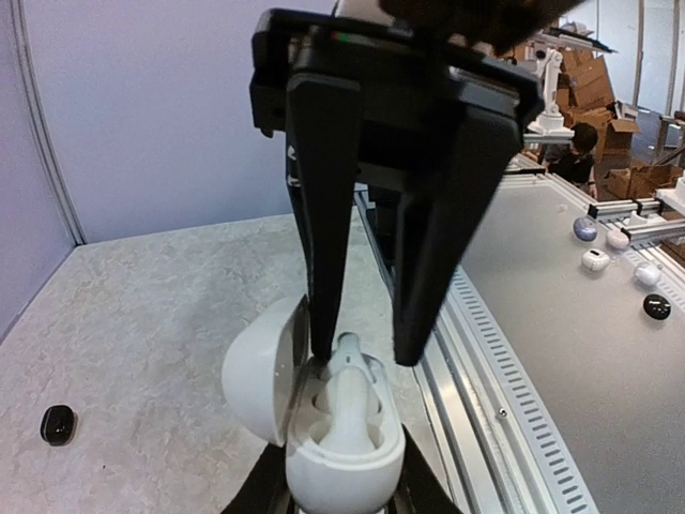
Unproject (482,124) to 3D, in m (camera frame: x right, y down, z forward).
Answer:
(0.041, -0.037, 0.095)

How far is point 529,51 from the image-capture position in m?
0.74

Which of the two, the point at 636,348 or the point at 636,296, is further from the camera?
the point at 636,296

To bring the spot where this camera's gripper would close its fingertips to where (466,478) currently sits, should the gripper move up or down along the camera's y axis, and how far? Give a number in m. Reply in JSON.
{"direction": "down", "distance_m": 0.157}

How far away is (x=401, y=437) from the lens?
69mm

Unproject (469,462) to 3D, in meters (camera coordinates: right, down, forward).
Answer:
(0.123, 0.199, 0.291)

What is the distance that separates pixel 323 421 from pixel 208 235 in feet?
2.35

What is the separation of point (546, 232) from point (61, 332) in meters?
0.90

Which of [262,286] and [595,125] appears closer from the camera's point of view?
[262,286]

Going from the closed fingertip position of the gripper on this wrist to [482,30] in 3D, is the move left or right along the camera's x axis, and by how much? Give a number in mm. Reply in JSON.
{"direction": "right", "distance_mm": 32}

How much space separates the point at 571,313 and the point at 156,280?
26.63 inches

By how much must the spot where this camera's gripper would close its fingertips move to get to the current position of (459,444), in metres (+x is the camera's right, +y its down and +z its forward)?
(0.117, 0.135, 0.216)

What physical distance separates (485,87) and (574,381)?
1.271ft

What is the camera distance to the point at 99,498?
0.26 metres

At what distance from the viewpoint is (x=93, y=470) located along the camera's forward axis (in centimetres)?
28.7

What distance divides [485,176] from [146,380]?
18.12 inches

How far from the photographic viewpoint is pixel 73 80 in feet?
2.01

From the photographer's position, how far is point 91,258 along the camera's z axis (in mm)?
689

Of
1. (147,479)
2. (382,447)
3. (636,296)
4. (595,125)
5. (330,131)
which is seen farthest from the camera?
(595,125)

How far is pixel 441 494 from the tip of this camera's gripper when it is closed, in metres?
0.04

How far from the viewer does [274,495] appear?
6.0 cm

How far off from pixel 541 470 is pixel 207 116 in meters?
0.82

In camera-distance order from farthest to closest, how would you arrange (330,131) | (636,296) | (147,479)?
(636,296) → (147,479) → (330,131)

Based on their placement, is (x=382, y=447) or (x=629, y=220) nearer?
(x=382, y=447)

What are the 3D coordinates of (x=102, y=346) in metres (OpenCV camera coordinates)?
(-0.356, 0.142, 0.456)

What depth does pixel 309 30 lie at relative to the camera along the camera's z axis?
0.317 feet

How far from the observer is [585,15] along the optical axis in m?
2.93
